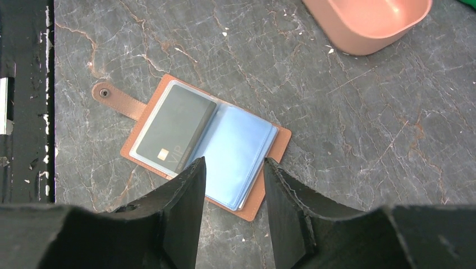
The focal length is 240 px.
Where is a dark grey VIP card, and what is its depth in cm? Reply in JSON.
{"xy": [167, 144], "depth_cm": 25.4}
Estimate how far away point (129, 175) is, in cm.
26.1
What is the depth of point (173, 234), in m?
0.069
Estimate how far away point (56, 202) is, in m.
0.257
